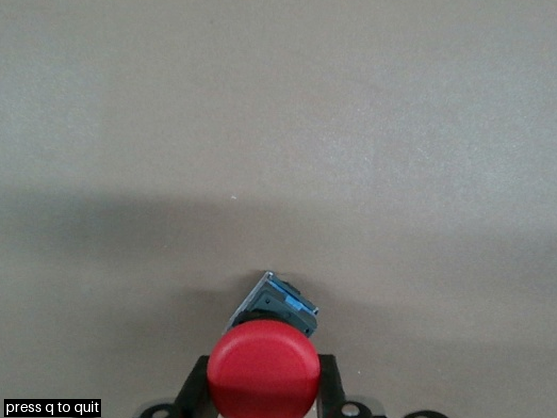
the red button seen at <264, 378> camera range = 13 cm
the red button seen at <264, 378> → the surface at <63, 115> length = 16 cm
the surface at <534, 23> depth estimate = 20 cm
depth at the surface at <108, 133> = 20 cm
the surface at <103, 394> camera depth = 21 cm
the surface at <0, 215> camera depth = 21 cm
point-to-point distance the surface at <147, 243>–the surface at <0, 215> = 7 cm
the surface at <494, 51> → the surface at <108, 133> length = 19 cm
